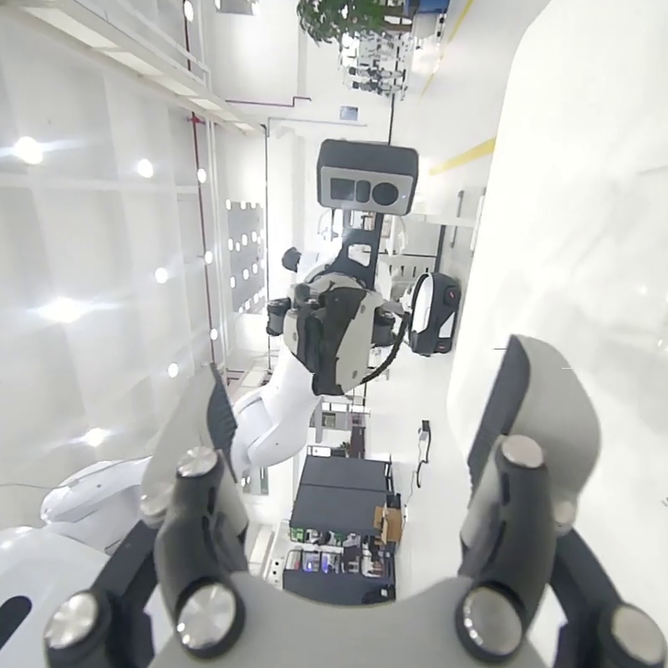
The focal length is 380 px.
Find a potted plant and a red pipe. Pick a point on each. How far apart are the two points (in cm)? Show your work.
Potted plant: pixel (352, 7), depth ≈ 438.2 cm
Red pipe: pixel (189, 47), depth ≈ 573.1 cm
Difference in the image plane ≈ 259.0 cm
Depth difference = 573.1 - 438.2 = 134.9 cm
Straight-line distance = √(difference in the image plane² + depth difference²) = √(259.0² + 134.9²) = 292.0 cm
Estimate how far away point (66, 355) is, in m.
4.51
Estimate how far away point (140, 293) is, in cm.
551.2
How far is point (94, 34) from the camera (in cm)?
424.7
